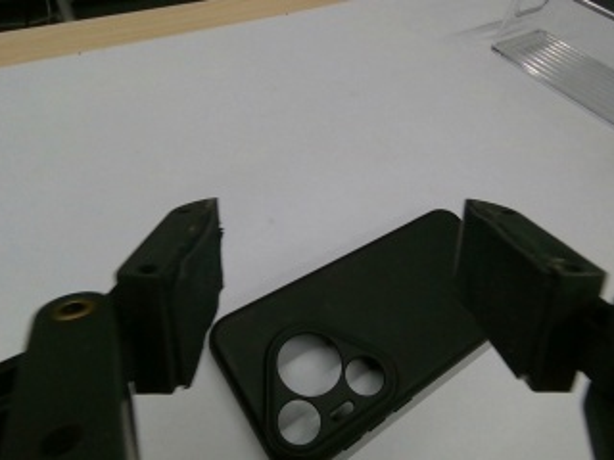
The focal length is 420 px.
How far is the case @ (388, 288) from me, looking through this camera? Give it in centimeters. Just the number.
21.9
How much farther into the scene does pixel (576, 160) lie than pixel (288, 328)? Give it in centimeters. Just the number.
12.5
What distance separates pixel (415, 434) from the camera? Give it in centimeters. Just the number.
18.5
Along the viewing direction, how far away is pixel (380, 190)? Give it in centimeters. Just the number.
27.9
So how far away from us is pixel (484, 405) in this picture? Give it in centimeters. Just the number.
19.6
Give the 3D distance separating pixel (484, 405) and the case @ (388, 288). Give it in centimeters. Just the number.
7.1
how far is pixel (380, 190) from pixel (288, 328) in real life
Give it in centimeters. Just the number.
12.4
